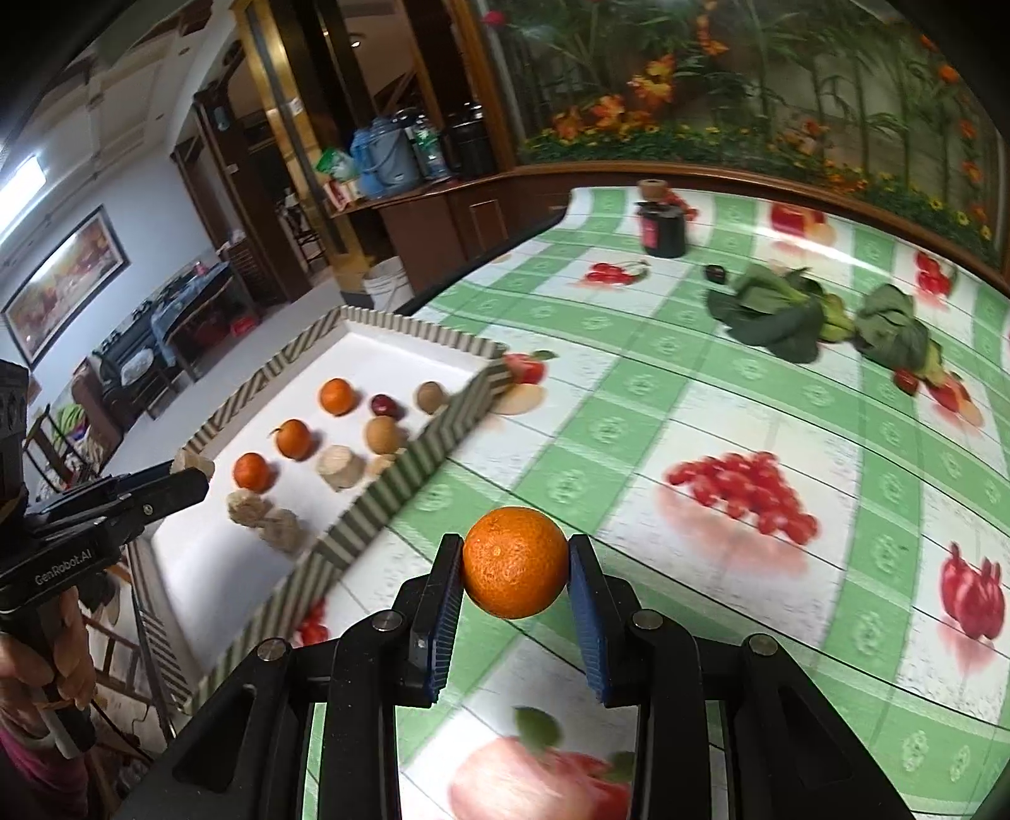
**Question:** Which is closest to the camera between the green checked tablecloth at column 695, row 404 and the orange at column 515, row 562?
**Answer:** I'd say the orange.

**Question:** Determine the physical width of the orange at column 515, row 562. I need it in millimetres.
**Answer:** Looks like 30 mm.

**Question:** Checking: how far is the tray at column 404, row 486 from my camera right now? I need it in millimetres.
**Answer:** I'd estimate 235 mm.

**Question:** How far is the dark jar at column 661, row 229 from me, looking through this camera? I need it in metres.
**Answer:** I'd say 0.366 m.

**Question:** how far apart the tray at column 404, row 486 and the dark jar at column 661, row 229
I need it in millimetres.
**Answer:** I get 385 mm.

